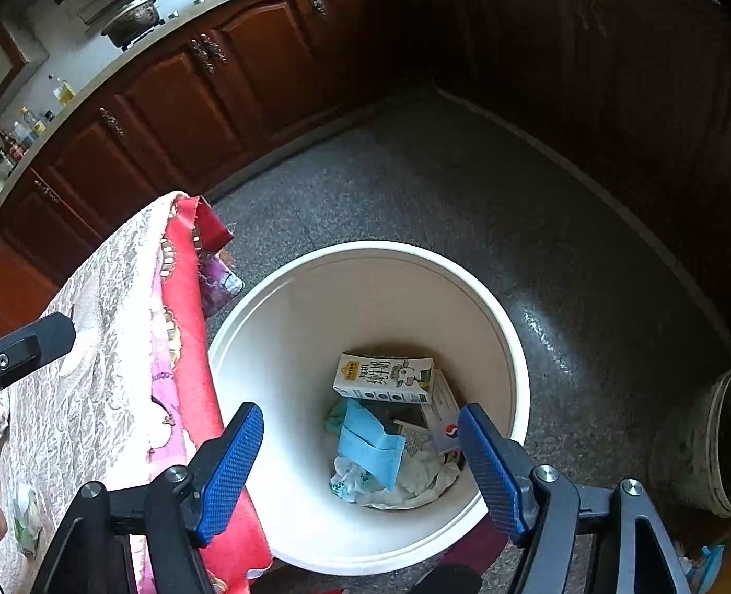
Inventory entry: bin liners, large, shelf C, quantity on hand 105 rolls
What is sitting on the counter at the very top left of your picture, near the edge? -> A metal cooking pot
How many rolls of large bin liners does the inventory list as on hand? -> 105 rolls
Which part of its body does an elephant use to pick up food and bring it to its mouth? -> An elephant uses its trunk to pick up food.
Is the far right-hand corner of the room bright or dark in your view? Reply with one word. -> Dark
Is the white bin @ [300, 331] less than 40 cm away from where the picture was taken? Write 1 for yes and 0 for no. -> 1
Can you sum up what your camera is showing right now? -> I'm looking down between two blue-padded gripper fingers at a pale round bin with some rubbish in it, next to a covered table in a kitchen with dark reddish wood cabinets.
